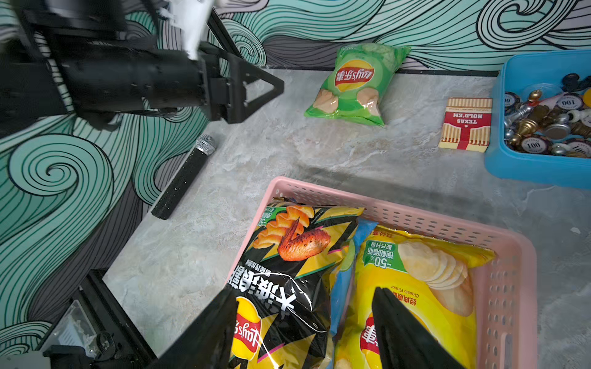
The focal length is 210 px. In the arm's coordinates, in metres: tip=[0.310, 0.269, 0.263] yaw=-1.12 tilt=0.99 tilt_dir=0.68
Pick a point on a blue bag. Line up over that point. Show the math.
Blue bag: at (340, 287)
Where the gripper would land: (356, 301)
Gap right in the picture ≈ -0.017 m
Gap up in the picture ≈ 0.014 m
Picture right, in the arm's axes = (cos(yaw), sin(yaw)) = (cos(-1.12), sin(-1.12)) = (0.436, -0.900)
Picture up, in the arm's axes = (-sin(yaw), cos(yaw)) = (0.900, 0.436)
Move = gap right × picture right + gap up × picture up = -0.017 × (0.436, -0.900) + 0.014 × (0.900, 0.436) = (0.005, 0.021) m
Goal = tip + move = (0.310, 0.269) + (0.005, 0.021) = (0.315, 0.290) m
Length of the move = √(0.005² + 0.021²) = 0.022 m
Lined up to begin with (within 0.02 m)? 0.022 ≥ 0.02, so no
